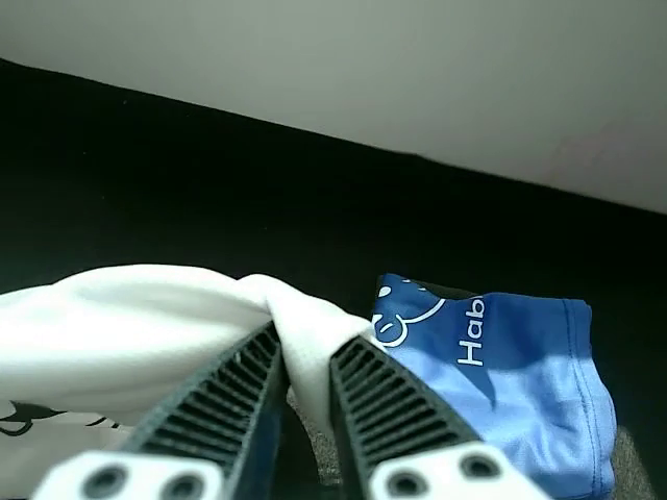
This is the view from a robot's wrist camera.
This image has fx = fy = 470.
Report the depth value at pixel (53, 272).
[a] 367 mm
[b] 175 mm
[a]
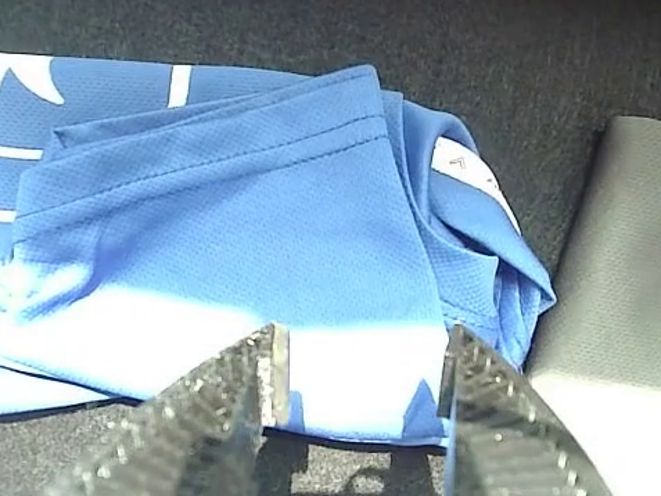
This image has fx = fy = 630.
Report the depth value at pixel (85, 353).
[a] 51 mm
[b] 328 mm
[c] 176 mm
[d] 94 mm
[c]
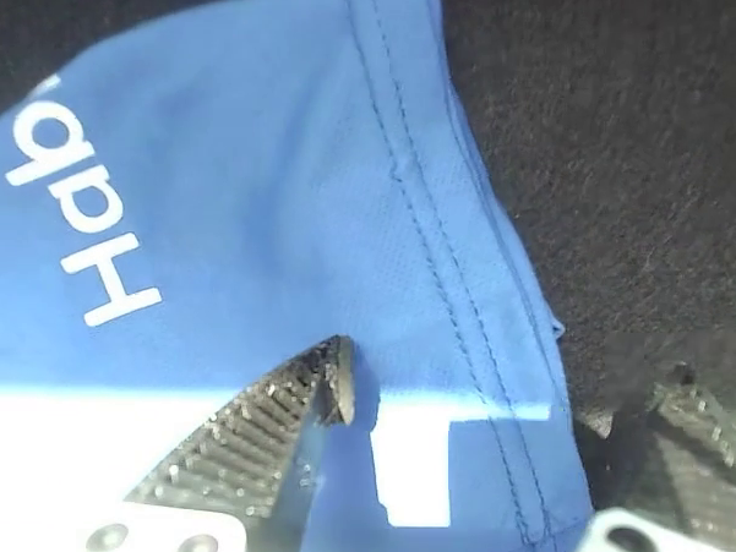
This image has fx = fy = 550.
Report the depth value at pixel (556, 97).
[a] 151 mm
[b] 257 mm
[a]
